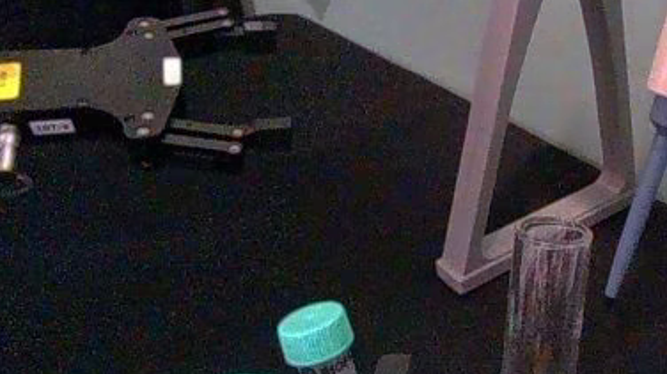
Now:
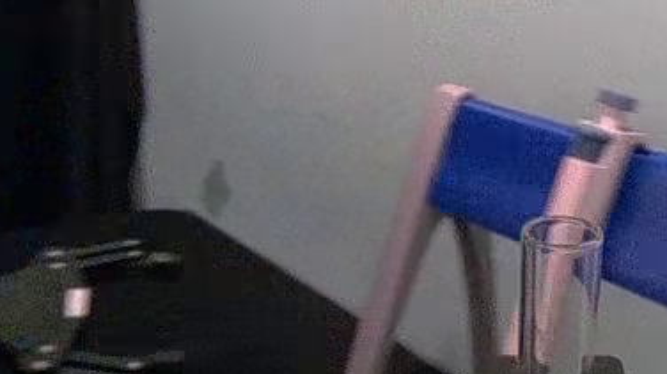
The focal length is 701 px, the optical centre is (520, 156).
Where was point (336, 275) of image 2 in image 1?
[448, 62]
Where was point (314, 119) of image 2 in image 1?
out of view
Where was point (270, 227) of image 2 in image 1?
[376, 20]
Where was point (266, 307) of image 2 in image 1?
[380, 98]
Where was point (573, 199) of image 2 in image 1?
out of view
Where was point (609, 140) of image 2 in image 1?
out of view
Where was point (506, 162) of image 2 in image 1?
out of view
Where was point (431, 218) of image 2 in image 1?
out of view
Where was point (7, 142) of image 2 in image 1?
out of view
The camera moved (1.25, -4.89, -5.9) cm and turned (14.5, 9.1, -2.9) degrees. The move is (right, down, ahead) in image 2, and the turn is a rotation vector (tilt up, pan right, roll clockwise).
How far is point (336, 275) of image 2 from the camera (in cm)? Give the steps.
Same point in image 1: (448, 62)
Lens distortion: small
Without the rotation = (448, 62) rotated by (-14.5, -9.1, 2.9) degrees = (333, 234)
Disparity in y = 234 - 275 = -41 px
Pixels from centre = 234 - 156 = 78 px
Depth = (focal length * move down - pixels from centre * move ahead) / disparity = (701 * (-4.89) - 78 * (-5.9)) / (-41) = (-3427.89 - (-460.2)) / (-41) = -2967.69 / (-41) = 72.4 cm
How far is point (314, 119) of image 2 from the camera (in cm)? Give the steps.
Same point in image 1: out of view, so can't triangulate
Depth by eye: about 70.5 cm
